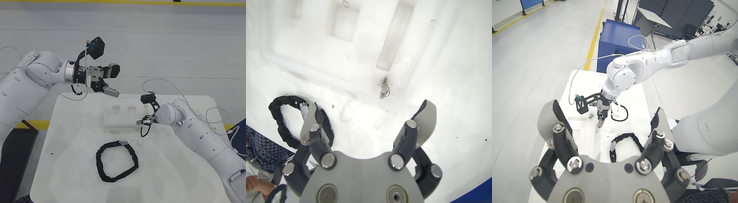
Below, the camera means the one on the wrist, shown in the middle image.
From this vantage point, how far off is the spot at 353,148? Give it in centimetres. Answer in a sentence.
The spot at 353,148 sits 27.9 cm from the camera.
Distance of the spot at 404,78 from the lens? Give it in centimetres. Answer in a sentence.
In this image, the depth of the spot at 404,78 is roughly 14.3 cm.
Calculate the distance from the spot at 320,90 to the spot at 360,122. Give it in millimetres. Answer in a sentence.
A straight line from the spot at 320,90 to the spot at 360,122 would be 124 mm long.
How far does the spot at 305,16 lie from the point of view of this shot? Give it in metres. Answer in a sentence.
In this image, the depth of the spot at 305,16 is roughly 0.135 m.
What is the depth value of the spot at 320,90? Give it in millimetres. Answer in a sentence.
The distance between the lens and the spot at 320,90 is 219 mm.
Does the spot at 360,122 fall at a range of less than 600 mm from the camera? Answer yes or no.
Yes
